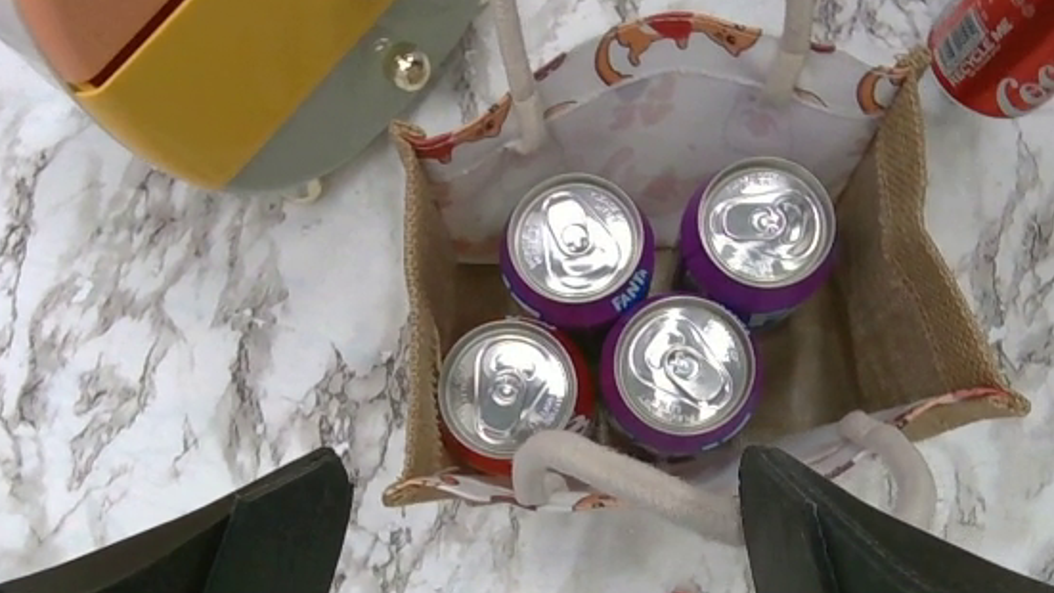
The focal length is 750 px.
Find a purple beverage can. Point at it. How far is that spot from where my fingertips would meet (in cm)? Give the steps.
Where the fingertips would meet: at (542, 465), depth ≈ 14.9 cm
Purple beverage can: at (756, 236), depth ≈ 29.4 cm
Forward = object depth − fingertip depth = 29.4 − 14.9 = 14.5 cm
Right of the fingertips ≈ 7.7 cm
Down from the fingertips ≈ -7.2 cm
Total distance = √(forward² + right² + down²) = √(14.5² + 7.7² + (-7.2)²) = 17.9 cm
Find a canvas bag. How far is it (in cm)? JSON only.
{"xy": [680, 94], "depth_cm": 31.9}
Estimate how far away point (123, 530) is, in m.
0.404
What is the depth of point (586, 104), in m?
0.309
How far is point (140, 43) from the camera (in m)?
0.258
